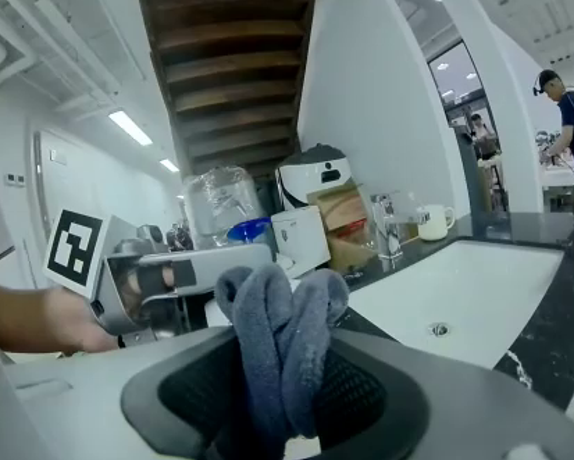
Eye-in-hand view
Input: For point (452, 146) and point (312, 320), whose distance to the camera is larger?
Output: point (452, 146)
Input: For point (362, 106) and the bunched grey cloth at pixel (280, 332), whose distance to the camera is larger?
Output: point (362, 106)
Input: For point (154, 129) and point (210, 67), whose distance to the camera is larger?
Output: point (154, 129)
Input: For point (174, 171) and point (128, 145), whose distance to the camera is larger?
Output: point (174, 171)
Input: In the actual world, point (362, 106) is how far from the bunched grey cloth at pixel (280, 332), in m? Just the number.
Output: 1.61
